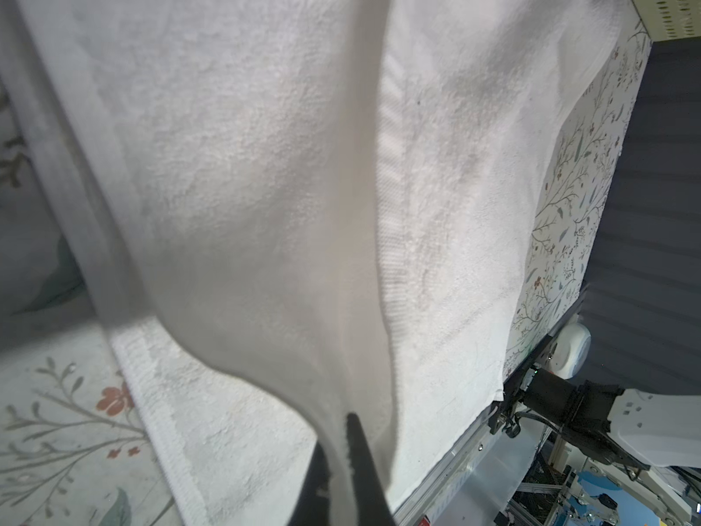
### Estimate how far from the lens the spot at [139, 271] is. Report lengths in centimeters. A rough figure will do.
around 10 centimeters

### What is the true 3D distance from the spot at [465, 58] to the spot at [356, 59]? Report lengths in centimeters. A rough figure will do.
around 6 centimeters

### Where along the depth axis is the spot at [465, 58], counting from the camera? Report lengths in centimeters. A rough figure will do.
around 15 centimeters

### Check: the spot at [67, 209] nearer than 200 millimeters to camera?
yes

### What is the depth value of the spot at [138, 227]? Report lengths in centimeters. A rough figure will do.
around 9 centimeters

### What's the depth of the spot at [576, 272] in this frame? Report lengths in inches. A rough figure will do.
around 21 inches

